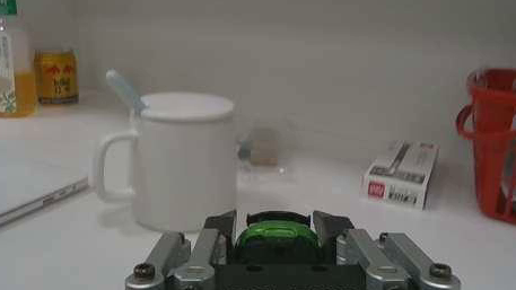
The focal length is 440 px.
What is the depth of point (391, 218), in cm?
38.6
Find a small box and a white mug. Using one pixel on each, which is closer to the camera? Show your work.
Small box: pixel (396, 178), depth ≈ 41.5 cm
White mug: pixel (183, 158), depth ≈ 33.4 cm
Depths: 33.4 < 41.5
Closer to the camera: white mug
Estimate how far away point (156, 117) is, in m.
0.328
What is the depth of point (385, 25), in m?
0.554
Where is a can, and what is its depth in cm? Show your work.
Pixel: (54, 66)
Opposite edges: (55, 49), (57, 104)
Span in pixels = √((57 - 55)² + (104 - 49)²) = 55 px
Physical span ≈ 8.8 cm
Distance = focal length × physical span / span in pixels = 440 × 8.8 / 55 = 70.4 cm
